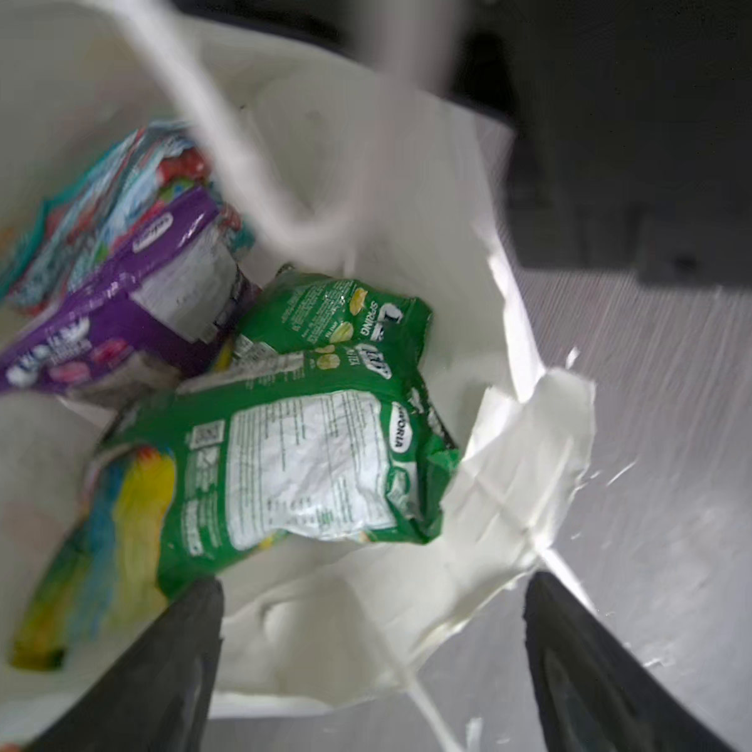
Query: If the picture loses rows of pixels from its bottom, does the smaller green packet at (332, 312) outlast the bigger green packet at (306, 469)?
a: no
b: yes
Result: b
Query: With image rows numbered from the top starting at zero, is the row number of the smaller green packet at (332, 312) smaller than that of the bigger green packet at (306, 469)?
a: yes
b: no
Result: a
